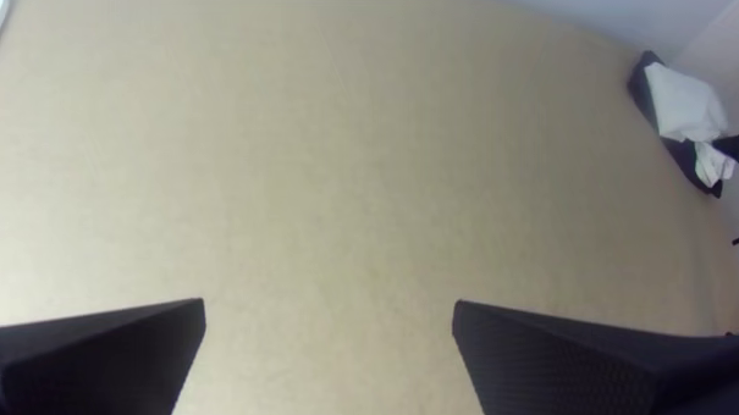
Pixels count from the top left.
Q1. From where this photo was taken, how far away is the surface at column 172, row 242?
A1. ~0.305m

Q2. From where this photo was taken, how far away is the surface at column 262, row 197?
A2. ~0.346m

Q3. From where this photo was taken, how far away is the surface at column 564, row 178?
A3. ~0.483m

